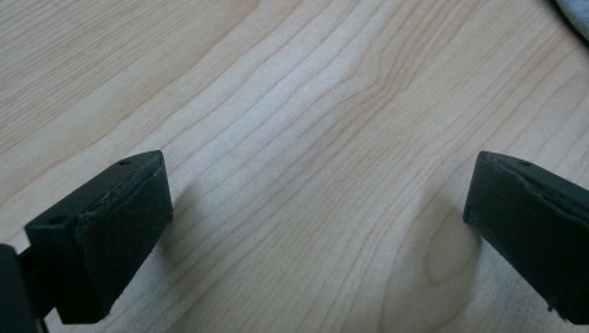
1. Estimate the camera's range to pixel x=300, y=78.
11.5cm
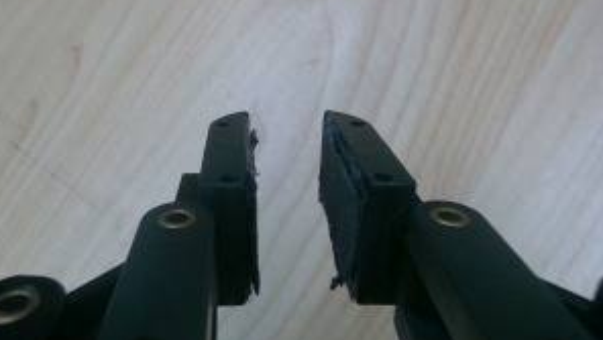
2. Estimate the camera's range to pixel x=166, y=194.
17.0cm
